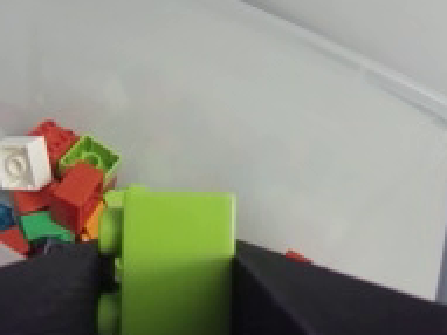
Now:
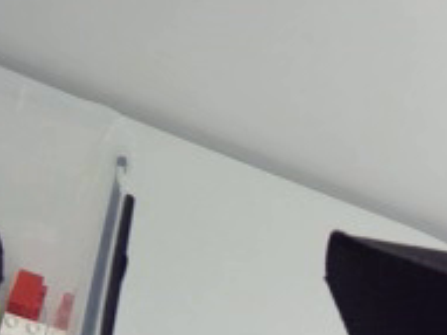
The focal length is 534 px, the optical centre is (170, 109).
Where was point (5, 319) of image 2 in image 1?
hidden
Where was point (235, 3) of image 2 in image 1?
out of view
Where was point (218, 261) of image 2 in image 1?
out of view
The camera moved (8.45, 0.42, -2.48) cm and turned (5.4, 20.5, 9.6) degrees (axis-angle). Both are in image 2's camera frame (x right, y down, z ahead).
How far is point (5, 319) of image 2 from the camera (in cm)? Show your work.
In image 1: hidden, so can't triangulate
Estimated depth ≈ 33.9 cm
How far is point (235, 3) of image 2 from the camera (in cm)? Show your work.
In image 1: out of view, so can't triangulate
Estimated depth ≈ 52.9 cm
